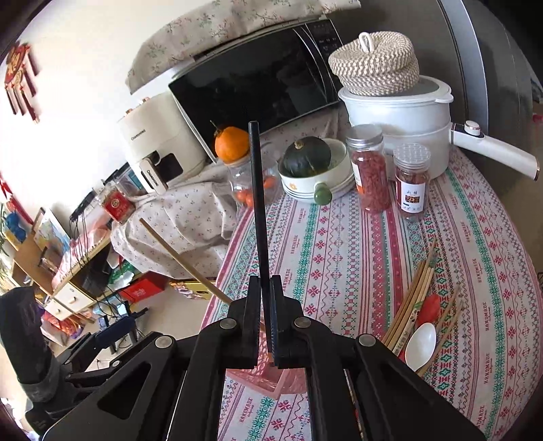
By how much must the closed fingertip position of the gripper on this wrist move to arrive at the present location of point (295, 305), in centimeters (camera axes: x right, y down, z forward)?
(1.3, -0.1, -3.7)

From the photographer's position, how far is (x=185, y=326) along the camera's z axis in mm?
739

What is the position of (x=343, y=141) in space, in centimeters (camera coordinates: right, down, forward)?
(23.4, -26.2, 55.1)

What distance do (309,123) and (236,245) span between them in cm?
38.3

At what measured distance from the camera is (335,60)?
0.240 m

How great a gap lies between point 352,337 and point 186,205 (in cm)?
53.1

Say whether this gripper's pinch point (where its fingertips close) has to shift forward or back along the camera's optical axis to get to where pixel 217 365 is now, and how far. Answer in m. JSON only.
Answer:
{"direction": "back", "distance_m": 0.072}

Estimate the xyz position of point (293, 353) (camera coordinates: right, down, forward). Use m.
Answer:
(0.010, 0.046, 0.066)

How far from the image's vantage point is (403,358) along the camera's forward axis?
16.5cm

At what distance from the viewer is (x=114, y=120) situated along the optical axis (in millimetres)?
614

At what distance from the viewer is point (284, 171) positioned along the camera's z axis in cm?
40.5

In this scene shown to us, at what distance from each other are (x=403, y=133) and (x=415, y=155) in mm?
62

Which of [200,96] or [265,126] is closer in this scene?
[200,96]

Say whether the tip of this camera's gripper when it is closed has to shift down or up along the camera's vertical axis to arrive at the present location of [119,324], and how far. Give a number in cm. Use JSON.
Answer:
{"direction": "down", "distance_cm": 7.0}

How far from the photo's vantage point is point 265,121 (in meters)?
0.477

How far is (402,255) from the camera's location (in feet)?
0.853

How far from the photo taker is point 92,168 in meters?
0.703

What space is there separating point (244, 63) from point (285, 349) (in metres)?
0.528

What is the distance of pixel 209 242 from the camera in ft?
2.270

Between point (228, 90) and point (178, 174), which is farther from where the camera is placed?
point (178, 174)

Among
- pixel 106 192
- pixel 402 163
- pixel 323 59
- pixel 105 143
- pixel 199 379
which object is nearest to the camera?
pixel 199 379

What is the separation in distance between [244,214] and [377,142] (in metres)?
0.338

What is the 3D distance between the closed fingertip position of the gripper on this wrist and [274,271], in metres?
0.222

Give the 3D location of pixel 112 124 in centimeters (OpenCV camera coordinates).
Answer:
(-65.0, -44.5, 62.0)

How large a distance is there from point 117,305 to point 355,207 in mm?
1114

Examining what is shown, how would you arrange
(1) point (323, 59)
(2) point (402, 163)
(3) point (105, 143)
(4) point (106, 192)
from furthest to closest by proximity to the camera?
(3) point (105, 143) → (4) point (106, 192) → (1) point (323, 59) → (2) point (402, 163)
